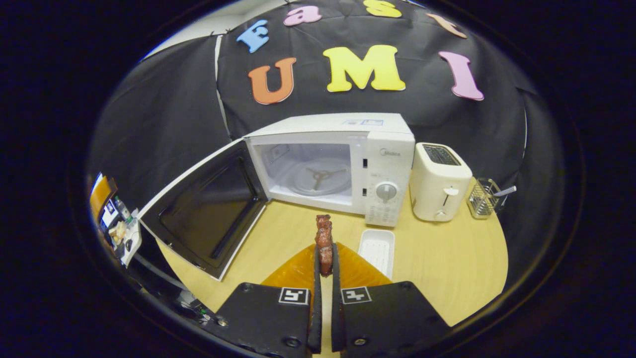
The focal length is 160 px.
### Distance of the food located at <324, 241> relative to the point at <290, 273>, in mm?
Approx. 47 mm.

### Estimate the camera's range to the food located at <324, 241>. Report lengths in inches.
Approx. 5.0 in.

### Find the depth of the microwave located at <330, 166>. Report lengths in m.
Approx. 0.589 m.

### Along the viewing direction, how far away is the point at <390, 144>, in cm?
Approx. 23.9 cm.

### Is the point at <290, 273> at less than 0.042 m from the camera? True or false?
False.

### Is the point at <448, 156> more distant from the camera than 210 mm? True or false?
True.

